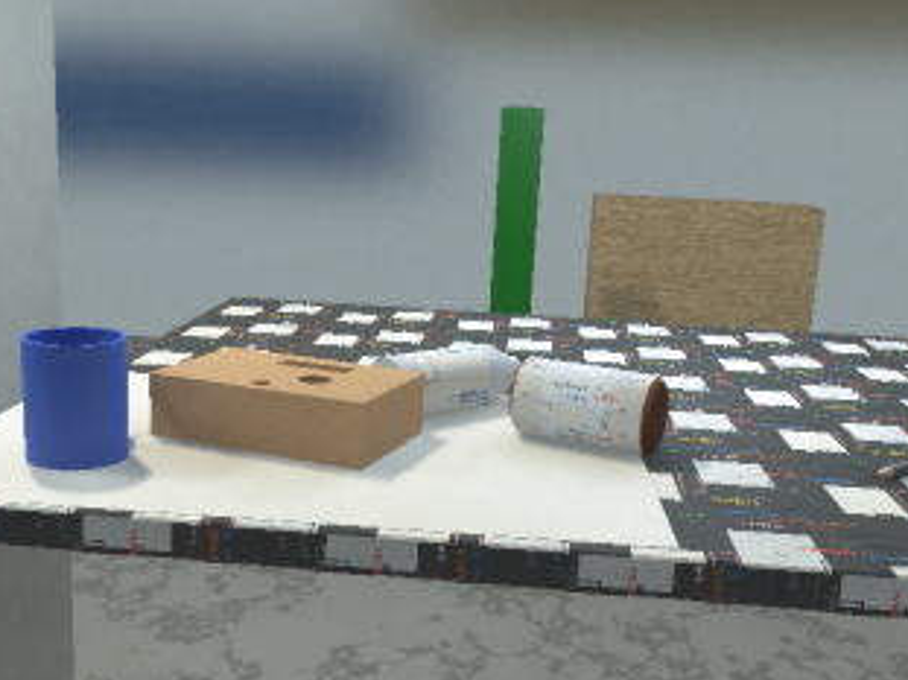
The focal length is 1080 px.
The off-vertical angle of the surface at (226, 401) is 1 deg.
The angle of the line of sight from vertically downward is 79 deg.
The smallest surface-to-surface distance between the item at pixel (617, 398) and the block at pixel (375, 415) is 0.072m.
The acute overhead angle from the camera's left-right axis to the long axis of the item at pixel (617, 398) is 27 deg.
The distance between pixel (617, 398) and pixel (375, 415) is 0.199m.
